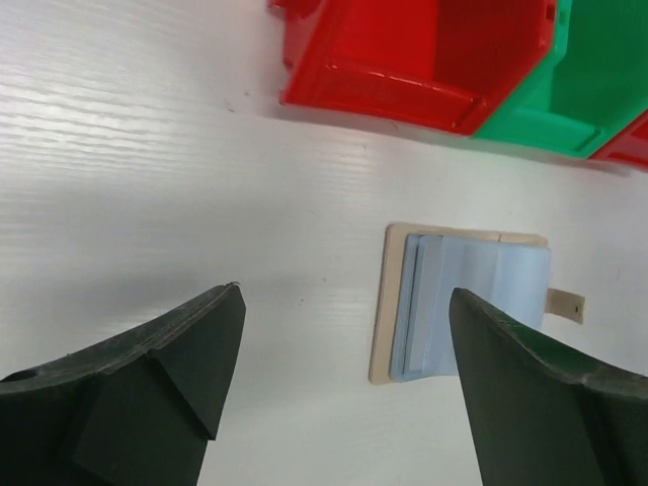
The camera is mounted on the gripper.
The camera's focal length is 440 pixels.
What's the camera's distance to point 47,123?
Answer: 18.5cm
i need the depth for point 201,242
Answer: 21.9cm
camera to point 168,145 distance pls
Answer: 20.6cm
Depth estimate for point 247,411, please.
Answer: 24.0cm
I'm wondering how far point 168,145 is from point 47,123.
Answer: 4.6cm
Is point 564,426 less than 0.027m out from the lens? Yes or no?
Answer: no
